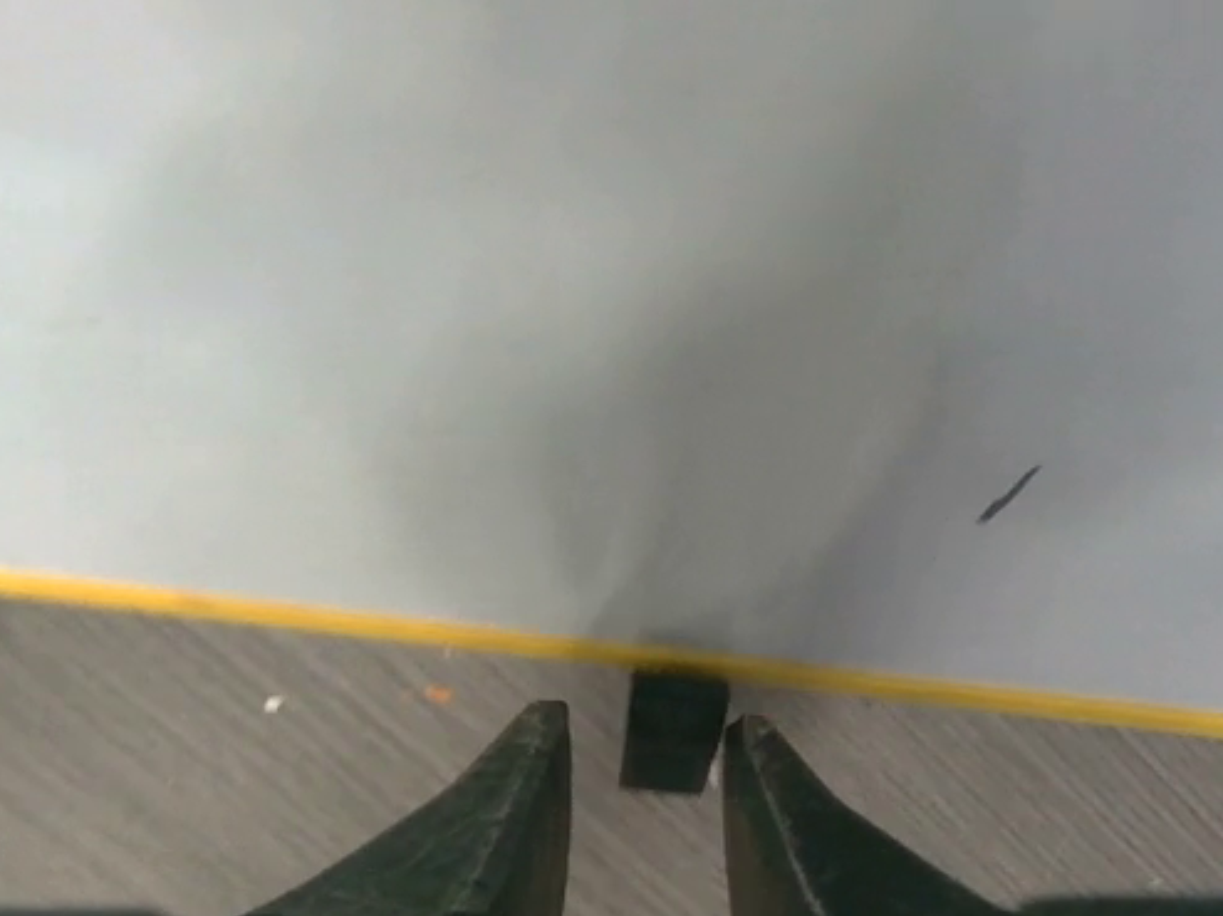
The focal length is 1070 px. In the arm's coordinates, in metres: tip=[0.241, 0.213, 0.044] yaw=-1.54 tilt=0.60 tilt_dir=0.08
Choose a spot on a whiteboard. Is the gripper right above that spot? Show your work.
Whiteboard: at (558, 320)
Going straight down, the gripper lands at: (652, 668)
Gap right in the image ≈ -0.014 m
Gap up in the image ≈ 0.055 m
Image right, in the arm's axes = (cos(yaw), sin(yaw)) = (cos(-1.54), sin(-1.54)) = (0.031, -1.000)
Image up, in the arm's axes = (-sin(yaw), cos(yaw)) = (1.000, 0.031)
Move = gap right × image right + gap up × image up = -0.014 × (0.031, -1.000) + 0.055 × (1.000, 0.031) = (0.055, 0.016) m
New position = tip + move = (0.241, 0.213) + (0.055, 0.016) = (0.296, 0.229) m
Distance to move = √(0.055² + 0.016²) = 0.057 m
Lined up (within 0.02 m)? 0.057 ≥ 0.02, so no
